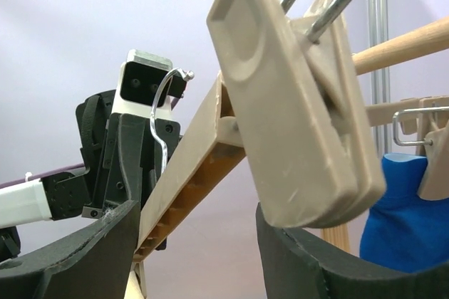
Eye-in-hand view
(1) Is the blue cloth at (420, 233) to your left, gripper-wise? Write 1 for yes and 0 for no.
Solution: 0
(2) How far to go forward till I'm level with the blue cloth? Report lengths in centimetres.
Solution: 0.6
